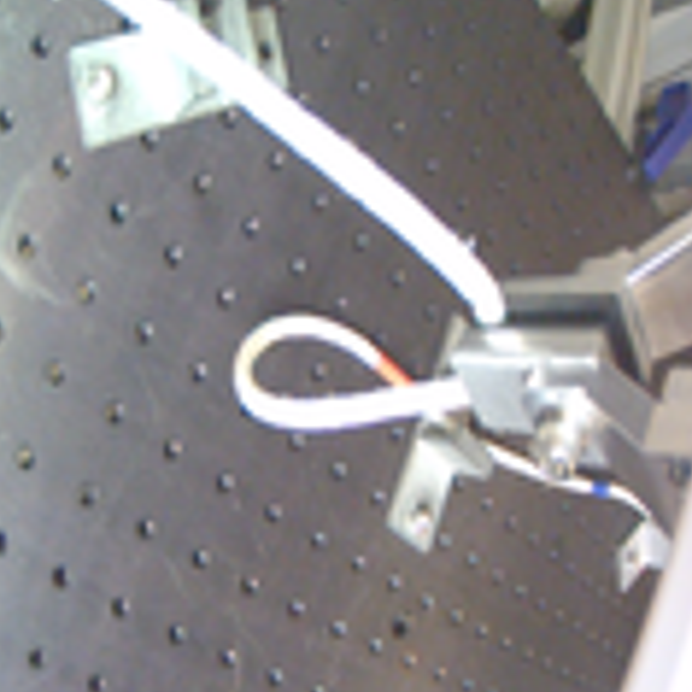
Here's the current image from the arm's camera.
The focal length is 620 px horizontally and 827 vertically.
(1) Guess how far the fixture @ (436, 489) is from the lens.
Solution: It's roughly 30.8 centimeters from the lens.
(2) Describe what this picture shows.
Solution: A metal device with white cables, one of them looped, sits on a dark surface covered in a grid of holes, with metal brackets nearby.
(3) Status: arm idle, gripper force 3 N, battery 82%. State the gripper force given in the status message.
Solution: The gripper force is 3 N.
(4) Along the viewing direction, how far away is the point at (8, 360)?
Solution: About 19.4 centimeters.
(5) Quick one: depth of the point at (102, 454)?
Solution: It's about 21.5 centimeters away.
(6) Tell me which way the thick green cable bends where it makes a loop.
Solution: The looped cable is white, not green, and it bulges out to the left before turning back to the right.
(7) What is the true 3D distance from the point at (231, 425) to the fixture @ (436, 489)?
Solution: roughly 11.6 centimeters
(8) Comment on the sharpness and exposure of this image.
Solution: Blurry, with overexposed bright areas.
